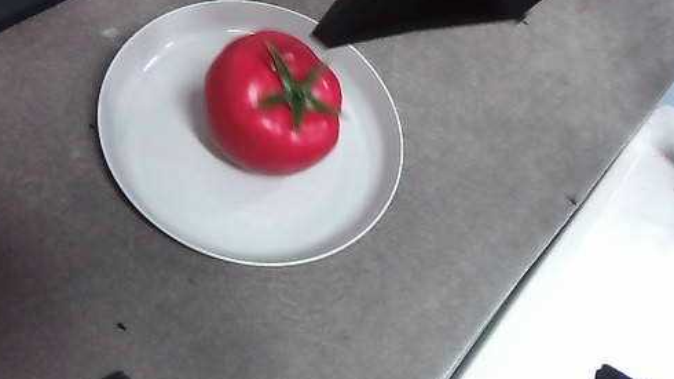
Question: The plate is how far from the camera?
Answer: 37.3 cm

Question: Measure the width of the plate from the image.
Answer: 18.8 cm

